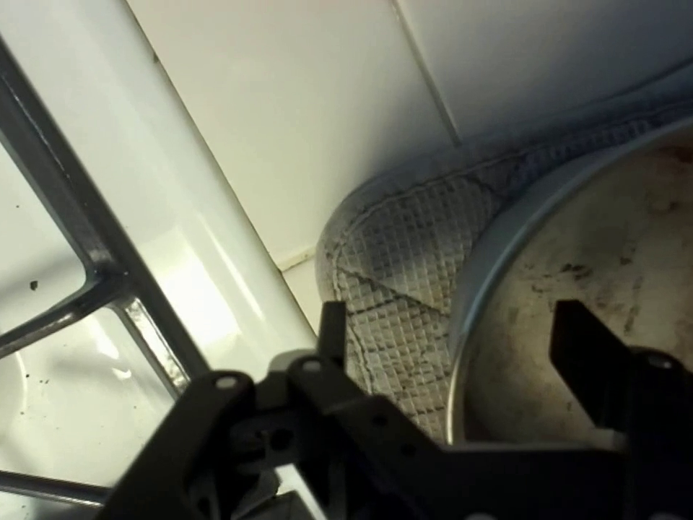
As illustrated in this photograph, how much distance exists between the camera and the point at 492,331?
204 millimetres

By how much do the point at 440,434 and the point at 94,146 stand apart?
0.172 m

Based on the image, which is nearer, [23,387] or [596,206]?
[596,206]

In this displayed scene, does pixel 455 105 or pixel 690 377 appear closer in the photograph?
pixel 690 377

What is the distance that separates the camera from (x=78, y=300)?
18.5 centimetres

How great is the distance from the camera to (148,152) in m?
0.193

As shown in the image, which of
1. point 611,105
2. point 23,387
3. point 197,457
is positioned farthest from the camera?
point 23,387

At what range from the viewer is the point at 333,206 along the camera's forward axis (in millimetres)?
198

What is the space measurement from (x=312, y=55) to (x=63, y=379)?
18.5 cm

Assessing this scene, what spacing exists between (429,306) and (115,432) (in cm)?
16.7

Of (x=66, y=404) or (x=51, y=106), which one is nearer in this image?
(x=51, y=106)

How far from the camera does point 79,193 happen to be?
19.6cm

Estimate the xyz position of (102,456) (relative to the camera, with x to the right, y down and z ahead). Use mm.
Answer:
(-118, 95, 259)

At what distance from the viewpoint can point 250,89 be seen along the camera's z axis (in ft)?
0.613

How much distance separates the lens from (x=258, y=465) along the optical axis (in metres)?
0.116

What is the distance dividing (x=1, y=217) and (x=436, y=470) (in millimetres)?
221

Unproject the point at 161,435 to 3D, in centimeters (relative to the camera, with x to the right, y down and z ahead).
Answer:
(-3.4, 3.2, 9.7)

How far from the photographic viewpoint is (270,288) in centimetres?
20.8

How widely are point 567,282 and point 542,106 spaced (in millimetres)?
65

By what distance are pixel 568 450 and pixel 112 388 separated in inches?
8.53

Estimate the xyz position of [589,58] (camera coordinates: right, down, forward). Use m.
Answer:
(0.086, -0.071, 0.186)

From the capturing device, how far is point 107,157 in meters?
0.194

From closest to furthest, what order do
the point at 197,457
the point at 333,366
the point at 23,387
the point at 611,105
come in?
the point at 197,457, the point at 333,366, the point at 611,105, the point at 23,387
